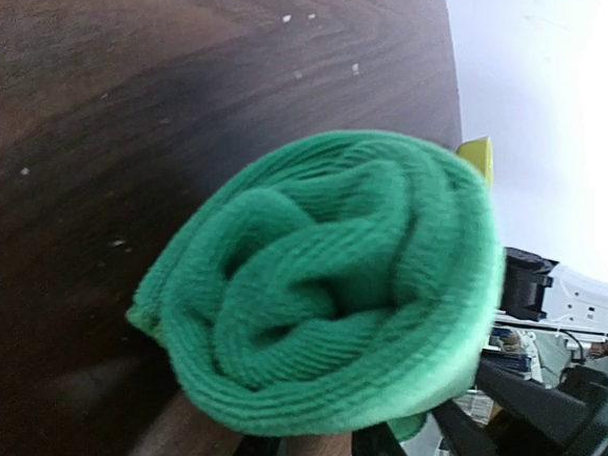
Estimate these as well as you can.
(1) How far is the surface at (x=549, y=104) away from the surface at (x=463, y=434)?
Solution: 575 millimetres
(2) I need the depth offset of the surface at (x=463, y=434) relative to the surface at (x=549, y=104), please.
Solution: -357 millimetres
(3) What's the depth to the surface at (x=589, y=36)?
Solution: 382 millimetres
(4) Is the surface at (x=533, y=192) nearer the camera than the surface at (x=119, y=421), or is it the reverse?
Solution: the surface at (x=119, y=421)
